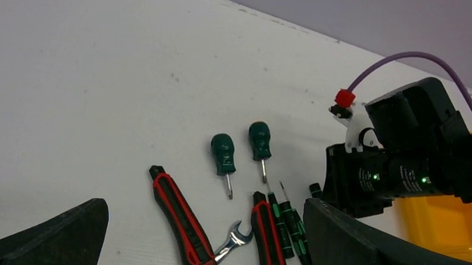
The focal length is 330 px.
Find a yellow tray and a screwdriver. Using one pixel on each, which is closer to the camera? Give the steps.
Yellow tray: pixel (443, 225), depth: about 58.6 cm
Screwdriver: pixel (259, 130), depth: about 49.9 cm
Compare the depths: 49.9 < 58.6
Closer: screwdriver
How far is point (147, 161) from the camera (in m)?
0.444
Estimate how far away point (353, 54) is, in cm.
72.1
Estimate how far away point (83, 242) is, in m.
0.123
